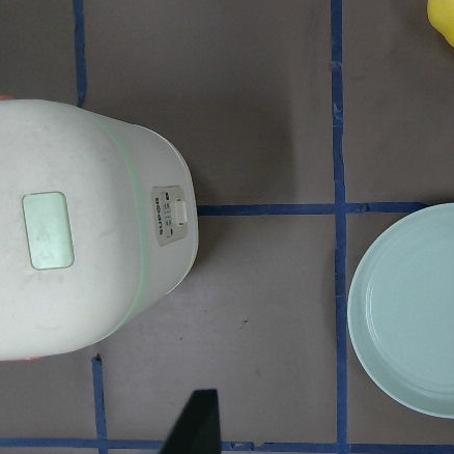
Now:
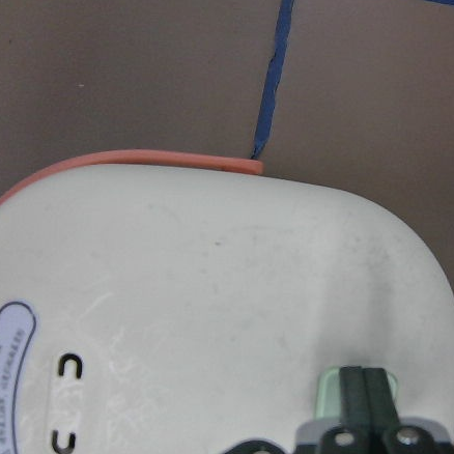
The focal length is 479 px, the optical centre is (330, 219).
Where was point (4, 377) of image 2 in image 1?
out of view
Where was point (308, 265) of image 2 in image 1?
[0, 140]
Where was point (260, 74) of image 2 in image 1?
[69, 41]
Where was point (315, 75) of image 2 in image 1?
[108, 33]
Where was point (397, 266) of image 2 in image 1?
[52, 131]
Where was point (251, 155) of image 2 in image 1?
[76, 104]
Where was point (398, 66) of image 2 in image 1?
[166, 12]
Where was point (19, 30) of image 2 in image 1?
out of view
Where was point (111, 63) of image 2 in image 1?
out of view
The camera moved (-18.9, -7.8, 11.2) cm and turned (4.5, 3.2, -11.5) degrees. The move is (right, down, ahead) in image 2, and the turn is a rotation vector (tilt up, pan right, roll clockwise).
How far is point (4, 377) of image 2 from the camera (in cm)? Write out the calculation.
In image 1: out of view, so can't triangulate
Depth: about 15.4 cm
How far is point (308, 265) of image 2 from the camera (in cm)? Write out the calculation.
In image 1: (0, 140)
Lens distortion: small
With the camera's turn undone = (0, 140) rotated by (-4.5, -3.2, 11.5) degrees = (-16, 107)
Disparity in x = -16 - 308 = -324 px
Pixels from centre = -16 - 330 = -346 px
Depth = (focal length * move right - pixels from centre * move ahead) / disparity = (479 * (-18.9) - (-346) * 11.2) / (-324) = (-9053.1 - (-3875.2)) / (-324) = -5177.9 / (-324) = 16.0 cm
